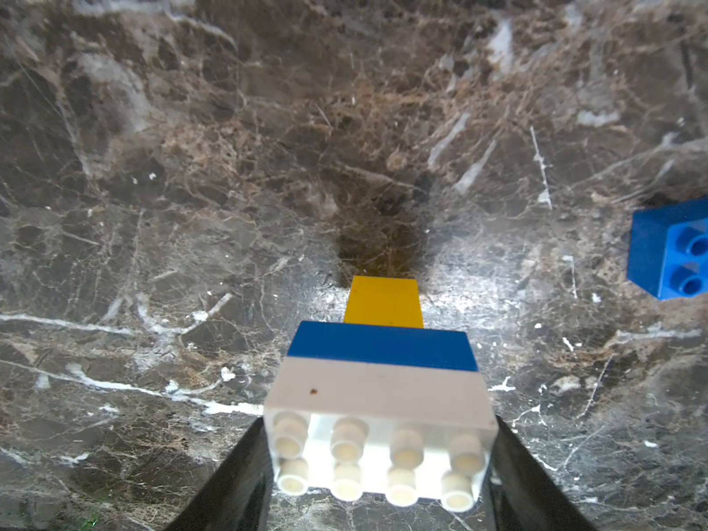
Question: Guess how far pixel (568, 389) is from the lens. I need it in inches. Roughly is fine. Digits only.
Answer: 6

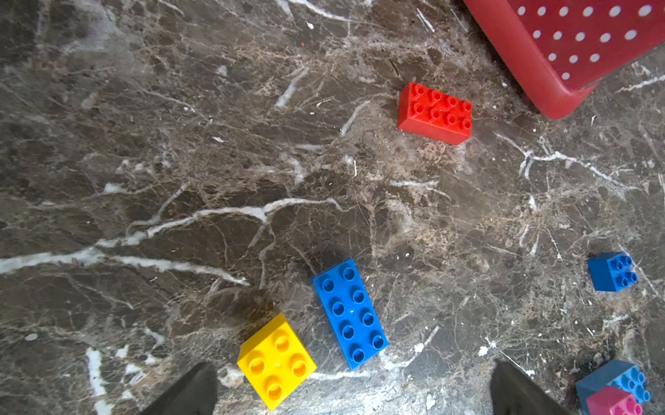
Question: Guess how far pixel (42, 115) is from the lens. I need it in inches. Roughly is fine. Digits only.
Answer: 7

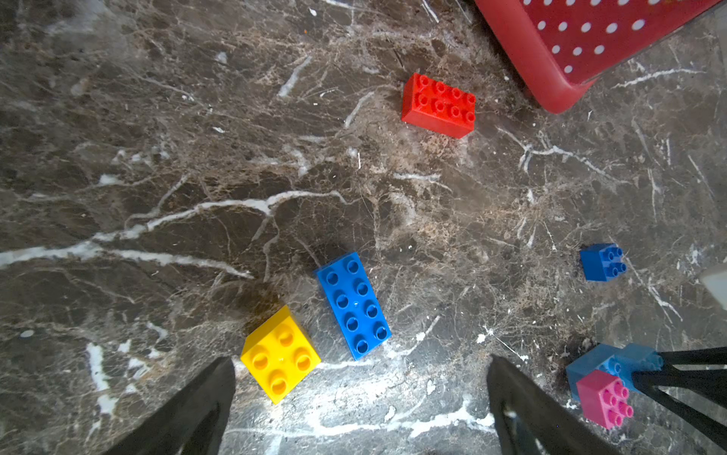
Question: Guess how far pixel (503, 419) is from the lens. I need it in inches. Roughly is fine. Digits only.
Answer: 3

